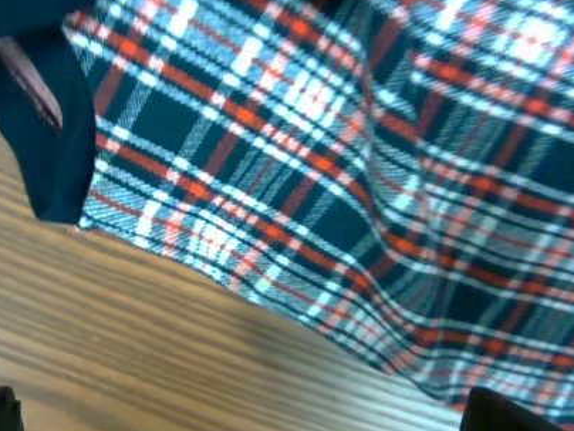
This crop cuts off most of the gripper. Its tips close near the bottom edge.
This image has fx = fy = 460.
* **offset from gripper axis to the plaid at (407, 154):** right by 6.0cm; up by 2.8cm
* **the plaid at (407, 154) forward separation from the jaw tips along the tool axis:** 9.7cm
